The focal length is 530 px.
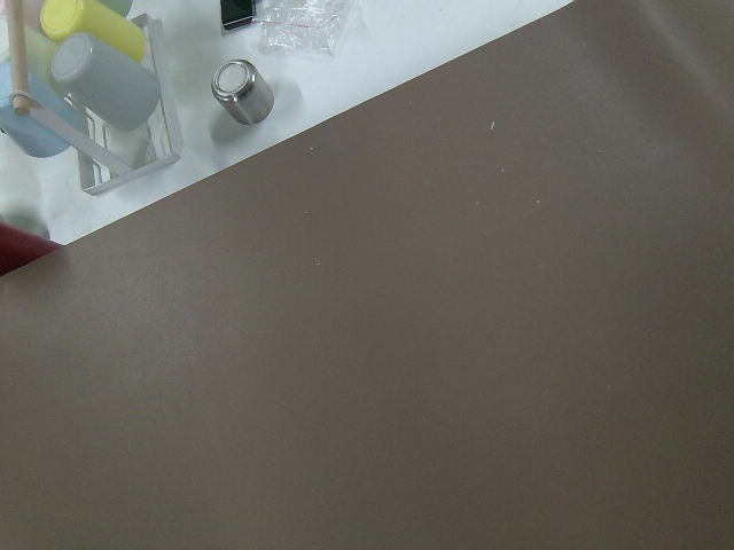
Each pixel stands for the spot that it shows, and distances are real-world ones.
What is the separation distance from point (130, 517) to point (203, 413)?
0.105 metres

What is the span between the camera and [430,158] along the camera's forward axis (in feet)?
1.523

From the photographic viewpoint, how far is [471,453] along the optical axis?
0.396 m

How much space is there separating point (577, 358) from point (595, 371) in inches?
0.61

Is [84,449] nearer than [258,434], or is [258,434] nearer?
[258,434]

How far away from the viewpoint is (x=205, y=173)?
0.636 meters

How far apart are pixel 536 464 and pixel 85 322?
41.9 cm

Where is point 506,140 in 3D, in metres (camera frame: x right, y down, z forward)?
(0.117, -0.117, 0.452)

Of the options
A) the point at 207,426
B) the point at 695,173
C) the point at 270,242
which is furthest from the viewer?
the point at 270,242

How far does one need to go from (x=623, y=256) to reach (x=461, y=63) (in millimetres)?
221

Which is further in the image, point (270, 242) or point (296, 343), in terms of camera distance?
point (270, 242)

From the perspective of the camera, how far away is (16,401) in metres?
0.504

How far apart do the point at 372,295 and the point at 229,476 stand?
188 mm

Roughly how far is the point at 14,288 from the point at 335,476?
383 millimetres

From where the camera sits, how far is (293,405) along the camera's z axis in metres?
0.438

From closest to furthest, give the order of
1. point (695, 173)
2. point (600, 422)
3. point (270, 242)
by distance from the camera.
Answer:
point (600, 422) < point (695, 173) < point (270, 242)

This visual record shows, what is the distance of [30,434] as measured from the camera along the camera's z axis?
19.33 inches

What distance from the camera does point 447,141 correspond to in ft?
1.524

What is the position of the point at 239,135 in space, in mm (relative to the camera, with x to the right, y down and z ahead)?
(-154, -171, 639)

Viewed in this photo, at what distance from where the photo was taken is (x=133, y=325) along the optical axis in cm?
49.4

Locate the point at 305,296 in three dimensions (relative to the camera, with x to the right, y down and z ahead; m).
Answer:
(-0.053, 0.016, 0.460)

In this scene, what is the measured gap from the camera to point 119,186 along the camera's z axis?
65.5 cm

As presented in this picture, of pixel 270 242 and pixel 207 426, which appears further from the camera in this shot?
pixel 270 242
